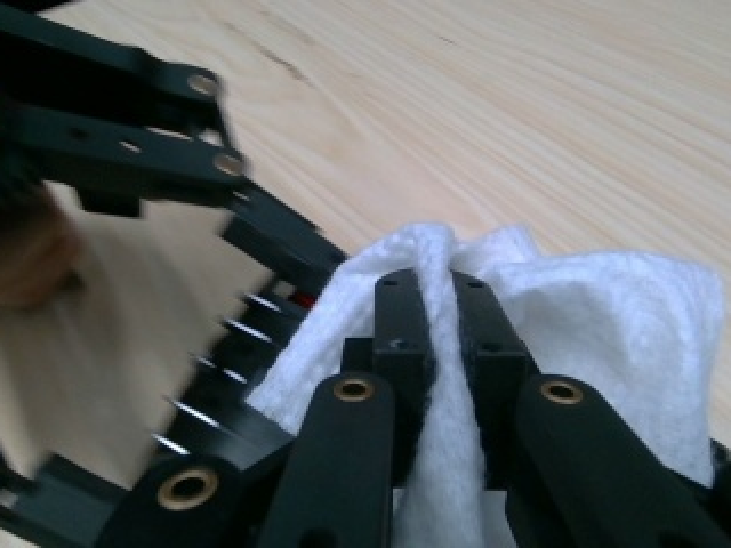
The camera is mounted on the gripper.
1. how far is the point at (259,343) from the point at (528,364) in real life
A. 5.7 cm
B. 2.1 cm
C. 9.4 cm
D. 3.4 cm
A
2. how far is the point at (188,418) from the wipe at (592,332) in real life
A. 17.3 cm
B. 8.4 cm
B
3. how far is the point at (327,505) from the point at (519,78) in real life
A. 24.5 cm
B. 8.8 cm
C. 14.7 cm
A
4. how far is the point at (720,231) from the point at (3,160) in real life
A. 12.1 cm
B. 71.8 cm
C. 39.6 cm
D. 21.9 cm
D
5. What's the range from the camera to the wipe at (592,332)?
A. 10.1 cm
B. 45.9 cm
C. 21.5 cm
A
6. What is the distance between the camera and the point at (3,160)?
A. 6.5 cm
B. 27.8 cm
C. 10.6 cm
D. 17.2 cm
C
